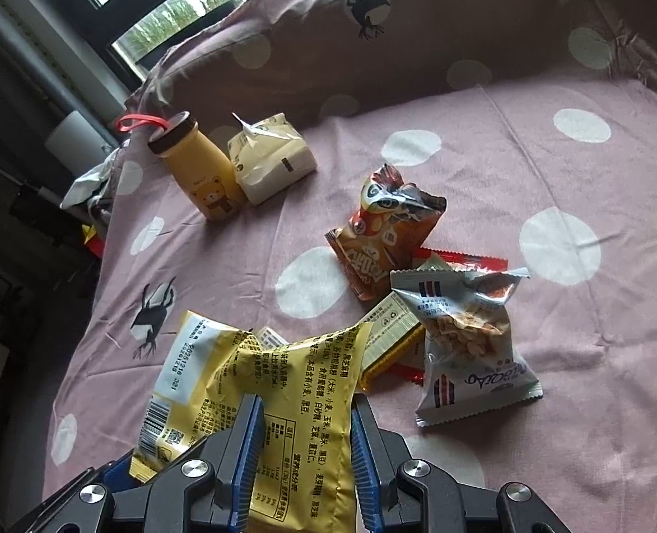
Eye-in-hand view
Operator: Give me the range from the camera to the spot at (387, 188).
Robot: About 24.9 cm.
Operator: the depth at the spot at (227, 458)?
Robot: About 7.5 cm.
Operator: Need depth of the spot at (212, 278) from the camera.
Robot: About 34.4 cm.
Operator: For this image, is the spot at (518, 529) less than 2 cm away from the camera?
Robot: No.
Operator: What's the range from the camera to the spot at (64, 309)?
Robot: About 146.5 cm.
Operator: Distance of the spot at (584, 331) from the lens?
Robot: About 16.8 cm.
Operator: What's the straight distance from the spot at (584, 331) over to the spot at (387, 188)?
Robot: About 16.8 cm.
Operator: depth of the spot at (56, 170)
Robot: About 100.5 cm.
